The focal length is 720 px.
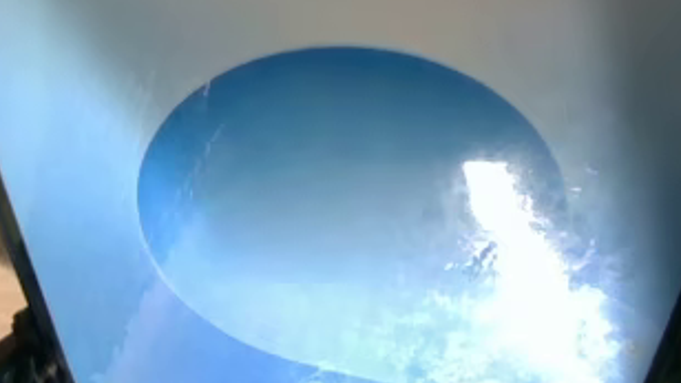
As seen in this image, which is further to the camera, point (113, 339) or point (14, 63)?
point (113, 339)

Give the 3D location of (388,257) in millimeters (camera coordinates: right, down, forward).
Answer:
(5, 7, 80)

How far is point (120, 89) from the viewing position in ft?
0.227

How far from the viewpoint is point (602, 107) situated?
6.7 cm

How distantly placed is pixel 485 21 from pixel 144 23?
0.031m

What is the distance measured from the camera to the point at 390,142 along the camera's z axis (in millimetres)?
72

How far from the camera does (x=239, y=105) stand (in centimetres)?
7.0

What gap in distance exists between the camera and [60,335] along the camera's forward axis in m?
0.089

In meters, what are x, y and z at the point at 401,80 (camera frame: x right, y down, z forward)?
(0.006, -0.011, 0.068)

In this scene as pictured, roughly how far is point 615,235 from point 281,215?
3.5 cm

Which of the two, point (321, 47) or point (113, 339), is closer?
point (321, 47)

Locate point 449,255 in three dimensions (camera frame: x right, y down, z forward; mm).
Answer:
(12, 7, 79)

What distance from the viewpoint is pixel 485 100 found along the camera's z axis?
6.8cm

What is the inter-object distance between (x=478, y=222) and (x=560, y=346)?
2.0 cm

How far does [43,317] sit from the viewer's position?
0.287ft

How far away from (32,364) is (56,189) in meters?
0.026

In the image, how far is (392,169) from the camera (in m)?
0.074

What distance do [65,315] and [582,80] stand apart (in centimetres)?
6.4

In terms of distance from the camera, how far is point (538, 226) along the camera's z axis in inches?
2.96

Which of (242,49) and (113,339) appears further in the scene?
(113,339)

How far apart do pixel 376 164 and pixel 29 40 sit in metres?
0.035
